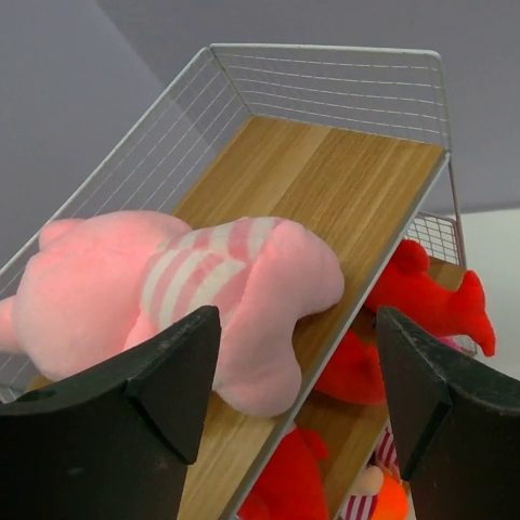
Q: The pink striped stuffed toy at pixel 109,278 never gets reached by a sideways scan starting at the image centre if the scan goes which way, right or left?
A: right
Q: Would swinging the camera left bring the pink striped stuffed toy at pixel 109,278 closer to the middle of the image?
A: yes
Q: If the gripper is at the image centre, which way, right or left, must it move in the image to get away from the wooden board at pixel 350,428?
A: left
